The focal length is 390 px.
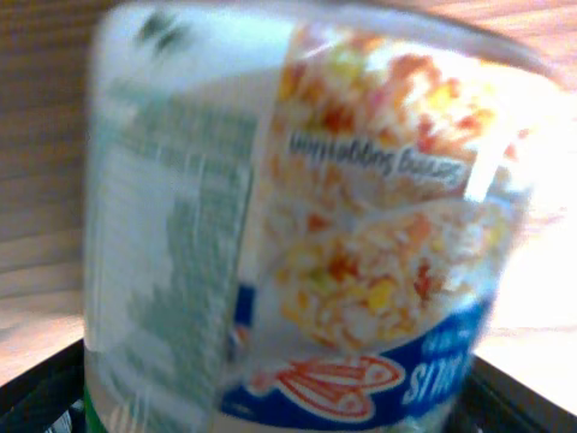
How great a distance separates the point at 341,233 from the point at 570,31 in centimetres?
9.9

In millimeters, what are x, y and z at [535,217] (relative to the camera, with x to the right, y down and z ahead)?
(82, 0, 134)

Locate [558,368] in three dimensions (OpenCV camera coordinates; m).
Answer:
(0.112, 0.063, 0.168)

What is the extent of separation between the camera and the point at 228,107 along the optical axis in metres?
0.072

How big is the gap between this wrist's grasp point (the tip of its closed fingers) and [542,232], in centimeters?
10.6

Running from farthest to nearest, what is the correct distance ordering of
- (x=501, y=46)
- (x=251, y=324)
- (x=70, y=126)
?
(x=501, y=46)
(x=70, y=126)
(x=251, y=324)

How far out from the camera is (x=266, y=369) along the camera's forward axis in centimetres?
6.2

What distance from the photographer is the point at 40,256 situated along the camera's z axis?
92 mm

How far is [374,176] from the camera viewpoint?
2.93 inches

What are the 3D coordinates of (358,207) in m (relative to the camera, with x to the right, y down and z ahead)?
(0.012, -0.002, 0.069)

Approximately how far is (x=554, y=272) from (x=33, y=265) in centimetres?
16.9

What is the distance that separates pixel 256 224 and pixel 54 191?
55 millimetres

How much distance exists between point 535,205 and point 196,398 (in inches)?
4.84

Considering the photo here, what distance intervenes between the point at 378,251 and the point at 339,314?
0.012 m

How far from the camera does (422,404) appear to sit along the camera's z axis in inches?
2.67

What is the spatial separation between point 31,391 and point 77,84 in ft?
0.202

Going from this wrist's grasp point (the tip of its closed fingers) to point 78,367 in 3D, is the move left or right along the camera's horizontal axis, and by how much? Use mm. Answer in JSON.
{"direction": "left", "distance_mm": 36}

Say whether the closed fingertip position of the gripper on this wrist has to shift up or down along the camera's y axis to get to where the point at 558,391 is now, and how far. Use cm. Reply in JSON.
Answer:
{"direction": "down", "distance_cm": 4.1}

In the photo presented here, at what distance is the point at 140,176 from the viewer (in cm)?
6.8

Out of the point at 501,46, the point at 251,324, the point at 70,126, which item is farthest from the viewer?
the point at 501,46

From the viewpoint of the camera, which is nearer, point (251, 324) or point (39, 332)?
point (251, 324)

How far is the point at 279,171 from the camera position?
0.068 metres

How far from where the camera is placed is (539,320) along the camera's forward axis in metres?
0.154

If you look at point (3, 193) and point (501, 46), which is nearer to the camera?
point (3, 193)

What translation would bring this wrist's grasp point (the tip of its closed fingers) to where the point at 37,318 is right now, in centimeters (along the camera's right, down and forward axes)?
(-5.9, -0.7, 0.3)

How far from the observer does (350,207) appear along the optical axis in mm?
69

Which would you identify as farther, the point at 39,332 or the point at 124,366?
the point at 39,332
